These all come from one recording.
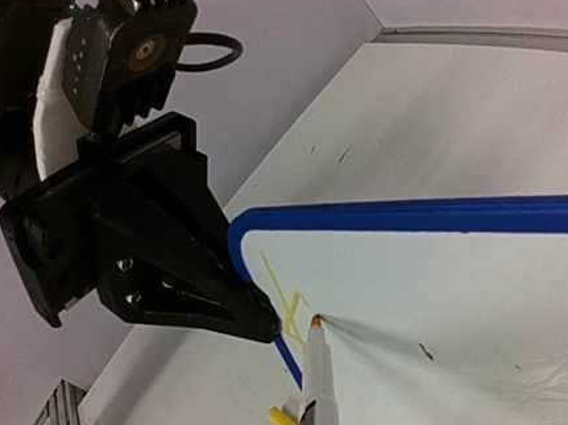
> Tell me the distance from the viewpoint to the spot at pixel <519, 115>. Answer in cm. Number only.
36.2
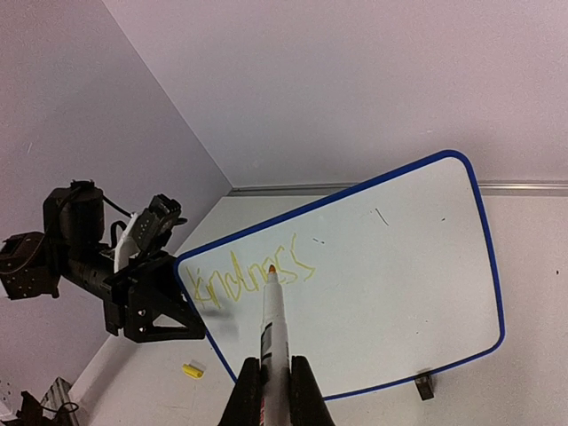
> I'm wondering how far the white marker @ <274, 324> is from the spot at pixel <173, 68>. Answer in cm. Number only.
74.9
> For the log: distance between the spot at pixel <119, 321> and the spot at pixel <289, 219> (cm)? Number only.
19.6
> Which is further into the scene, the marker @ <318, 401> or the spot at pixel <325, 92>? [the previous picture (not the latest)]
spot at pixel <325, 92>
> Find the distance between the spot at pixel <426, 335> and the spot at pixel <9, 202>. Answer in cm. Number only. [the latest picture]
78.7
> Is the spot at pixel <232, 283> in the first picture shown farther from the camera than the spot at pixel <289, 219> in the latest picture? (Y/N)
N
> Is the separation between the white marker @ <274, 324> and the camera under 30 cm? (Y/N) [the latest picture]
Y
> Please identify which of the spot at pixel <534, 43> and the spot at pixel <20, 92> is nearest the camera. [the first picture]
spot at pixel <20, 92>
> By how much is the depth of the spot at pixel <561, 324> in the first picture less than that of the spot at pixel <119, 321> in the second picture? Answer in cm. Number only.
18.3
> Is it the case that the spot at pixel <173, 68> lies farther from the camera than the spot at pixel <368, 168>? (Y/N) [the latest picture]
Y
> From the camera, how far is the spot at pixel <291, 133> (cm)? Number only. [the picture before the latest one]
62.9
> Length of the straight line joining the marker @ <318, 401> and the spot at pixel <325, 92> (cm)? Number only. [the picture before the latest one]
57.8
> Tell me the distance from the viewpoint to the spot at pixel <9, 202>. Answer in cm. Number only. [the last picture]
49.8
